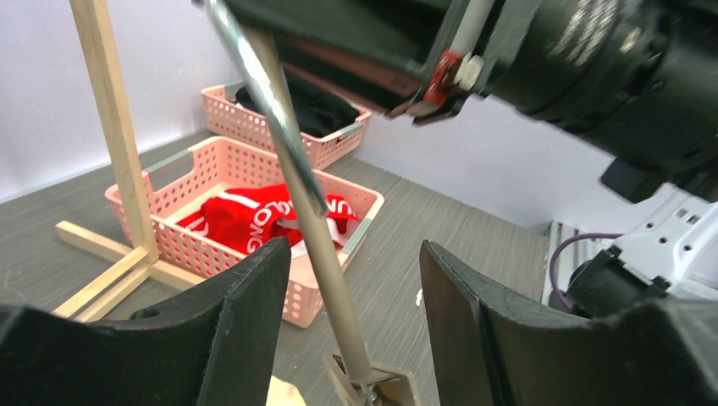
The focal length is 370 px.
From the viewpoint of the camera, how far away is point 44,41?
19.83 inches

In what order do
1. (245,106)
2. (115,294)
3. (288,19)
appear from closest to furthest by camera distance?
(288,19) → (115,294) → (245,106)

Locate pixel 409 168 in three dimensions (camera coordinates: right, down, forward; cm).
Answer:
(11.2, -8.0, 80.7)

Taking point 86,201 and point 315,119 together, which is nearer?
point 86,201

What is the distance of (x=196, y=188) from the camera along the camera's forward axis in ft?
1.878

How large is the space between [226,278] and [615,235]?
76.1 centimetres

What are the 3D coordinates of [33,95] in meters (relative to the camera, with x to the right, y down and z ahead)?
(-0.465, -0.157, 0.518)

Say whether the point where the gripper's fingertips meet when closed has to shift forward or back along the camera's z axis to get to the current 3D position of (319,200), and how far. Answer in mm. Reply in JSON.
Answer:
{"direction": "back", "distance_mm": 25}

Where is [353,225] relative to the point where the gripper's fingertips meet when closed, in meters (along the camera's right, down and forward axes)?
(-0.005, 0.012, 0.391)

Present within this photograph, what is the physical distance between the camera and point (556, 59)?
0.432ft

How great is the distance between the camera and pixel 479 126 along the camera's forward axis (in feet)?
2.298

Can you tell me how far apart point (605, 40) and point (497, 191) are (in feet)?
2.101

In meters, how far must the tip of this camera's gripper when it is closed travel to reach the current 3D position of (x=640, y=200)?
0.140

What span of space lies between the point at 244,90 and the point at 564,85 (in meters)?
0.772

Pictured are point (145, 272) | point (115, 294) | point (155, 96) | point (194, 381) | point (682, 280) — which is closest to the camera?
point (194, 381)

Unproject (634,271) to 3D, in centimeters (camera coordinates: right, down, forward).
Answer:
(27.2, 6.6, 35.6)

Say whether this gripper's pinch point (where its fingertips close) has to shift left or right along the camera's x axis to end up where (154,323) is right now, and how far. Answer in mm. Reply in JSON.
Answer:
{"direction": "left", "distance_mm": 32}

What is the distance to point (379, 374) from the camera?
0.141 m

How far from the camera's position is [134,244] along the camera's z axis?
0.419 metres

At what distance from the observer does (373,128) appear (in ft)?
2.654

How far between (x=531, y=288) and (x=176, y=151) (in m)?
0.657

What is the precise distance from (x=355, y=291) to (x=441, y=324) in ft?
1.259

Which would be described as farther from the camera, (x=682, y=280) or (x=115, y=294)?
(x=115, y=294)

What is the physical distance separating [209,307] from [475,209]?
0.677m

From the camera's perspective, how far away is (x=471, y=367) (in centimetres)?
8.3

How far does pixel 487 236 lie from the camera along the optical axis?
636 mm

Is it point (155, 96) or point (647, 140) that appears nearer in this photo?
point (647, 140)
